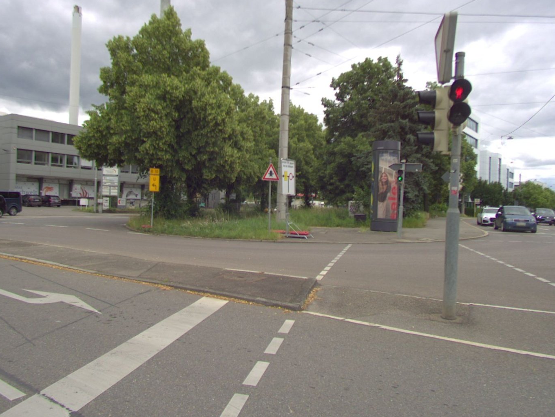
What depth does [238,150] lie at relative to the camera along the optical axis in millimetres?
26790

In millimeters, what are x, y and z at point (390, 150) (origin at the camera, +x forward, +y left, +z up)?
(22380, -6026, 3020)

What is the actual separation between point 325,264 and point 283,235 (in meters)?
8.00

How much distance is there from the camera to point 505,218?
971 inches

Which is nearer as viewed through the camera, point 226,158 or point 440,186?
point 226,158

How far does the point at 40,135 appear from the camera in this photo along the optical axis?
57.3 m

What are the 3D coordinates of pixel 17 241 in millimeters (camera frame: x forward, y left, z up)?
(14565, 9799, -1242)

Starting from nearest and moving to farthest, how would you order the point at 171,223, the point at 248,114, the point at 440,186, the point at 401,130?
the point at 171,223 < the point at 401,130 < the point at 248,114 < the point at 440,186

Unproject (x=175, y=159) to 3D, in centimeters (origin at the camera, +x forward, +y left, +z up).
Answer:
(2368, 607, 281)

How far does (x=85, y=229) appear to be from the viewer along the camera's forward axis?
22891 mm

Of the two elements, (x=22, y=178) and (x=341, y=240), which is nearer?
(x=341, y=240)

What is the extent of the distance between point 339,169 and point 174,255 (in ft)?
93.6

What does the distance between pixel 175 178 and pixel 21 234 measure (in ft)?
29.0

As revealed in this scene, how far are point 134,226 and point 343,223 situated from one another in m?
14.9

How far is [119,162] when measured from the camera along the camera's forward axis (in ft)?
92.1

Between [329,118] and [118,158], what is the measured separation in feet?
74.6

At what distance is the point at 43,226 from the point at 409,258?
2049 cm

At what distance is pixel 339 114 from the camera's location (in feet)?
130

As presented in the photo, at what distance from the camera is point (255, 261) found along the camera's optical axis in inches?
440

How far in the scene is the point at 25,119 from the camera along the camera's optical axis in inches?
2165

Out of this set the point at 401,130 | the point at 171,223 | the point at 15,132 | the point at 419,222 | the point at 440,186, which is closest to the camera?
the point at 171,223

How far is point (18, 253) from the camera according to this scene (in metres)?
10.7

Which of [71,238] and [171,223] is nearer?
[71,238]
